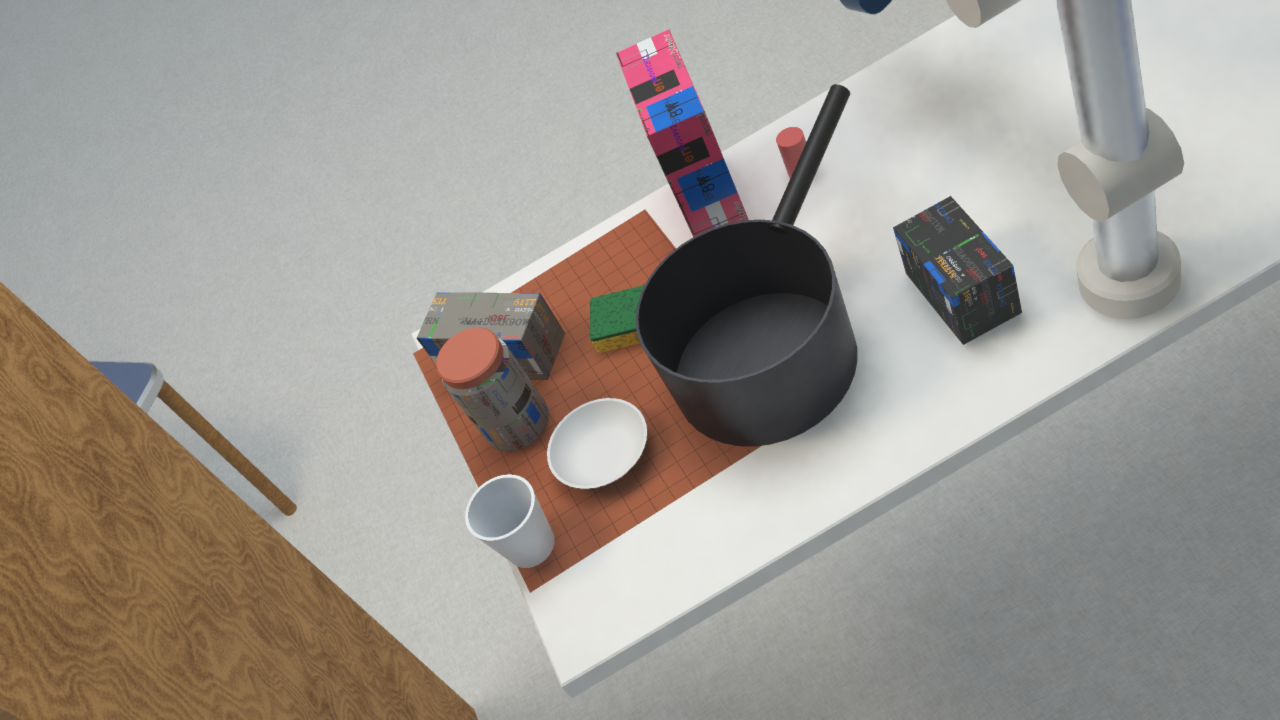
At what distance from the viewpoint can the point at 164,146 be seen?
350.0 cm

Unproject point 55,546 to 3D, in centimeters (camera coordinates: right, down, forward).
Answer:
(-50.1, 16.0, 110.6)

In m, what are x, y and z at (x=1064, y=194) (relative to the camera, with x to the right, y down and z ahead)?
(0.438, -0.171, 1.329)

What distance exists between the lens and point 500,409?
1313 mm

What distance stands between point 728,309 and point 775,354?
0.09 m

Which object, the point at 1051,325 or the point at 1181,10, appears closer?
the point at 1051,325

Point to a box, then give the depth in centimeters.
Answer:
(502, 316), 139.4 centimeters

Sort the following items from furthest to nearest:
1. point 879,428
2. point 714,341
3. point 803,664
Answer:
point 803,664, point 714,341, point 879,428

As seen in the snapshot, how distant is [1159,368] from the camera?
2.07 metres

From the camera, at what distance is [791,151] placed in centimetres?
143.4

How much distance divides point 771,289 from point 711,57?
1675mm

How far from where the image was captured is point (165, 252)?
3201mm

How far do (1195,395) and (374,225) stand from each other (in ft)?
5.93

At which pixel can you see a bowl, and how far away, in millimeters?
(597,443), 1336 millimeters

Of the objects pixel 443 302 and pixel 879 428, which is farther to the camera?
pixel 443 302

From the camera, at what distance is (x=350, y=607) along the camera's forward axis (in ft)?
5.89

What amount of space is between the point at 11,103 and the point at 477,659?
2744 millimetres

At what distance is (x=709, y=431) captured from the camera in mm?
1280

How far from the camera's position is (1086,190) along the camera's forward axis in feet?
3.65
